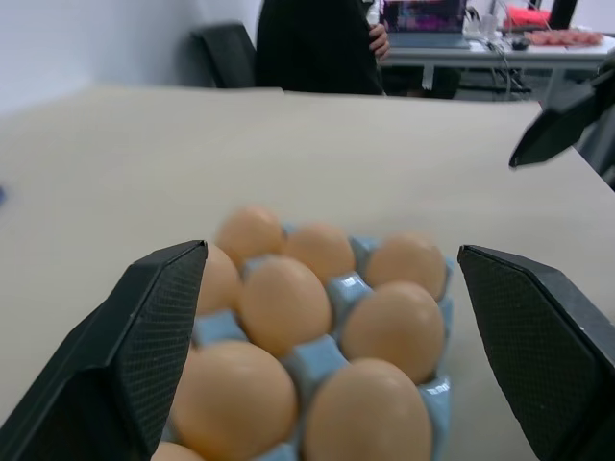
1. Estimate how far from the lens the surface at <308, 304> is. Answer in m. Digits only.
0.168
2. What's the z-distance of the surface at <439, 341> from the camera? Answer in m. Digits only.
0.160
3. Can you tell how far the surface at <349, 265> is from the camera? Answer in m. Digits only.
0.207
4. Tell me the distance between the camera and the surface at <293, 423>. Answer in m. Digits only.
0.131
